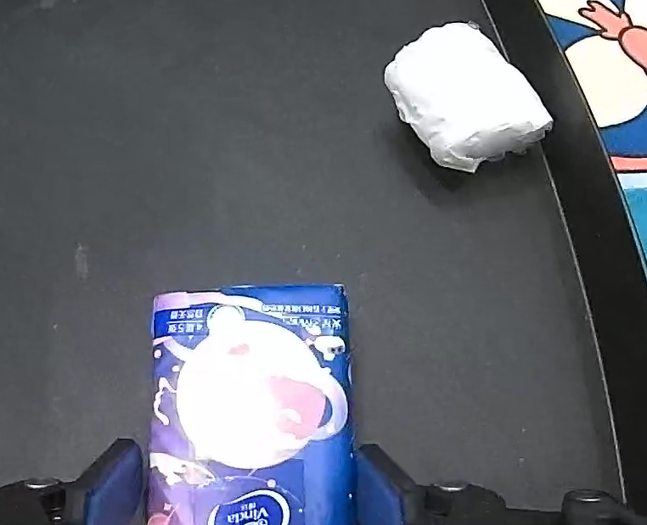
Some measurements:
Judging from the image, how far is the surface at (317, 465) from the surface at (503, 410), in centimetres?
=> They're about 6.6 cm apart.
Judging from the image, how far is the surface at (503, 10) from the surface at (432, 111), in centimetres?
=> They're about 7.2 cm apart.
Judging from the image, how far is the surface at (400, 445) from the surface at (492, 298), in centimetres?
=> They're about 5.2 cm apart.
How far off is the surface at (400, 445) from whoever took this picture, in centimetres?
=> 16.5 cm or so.
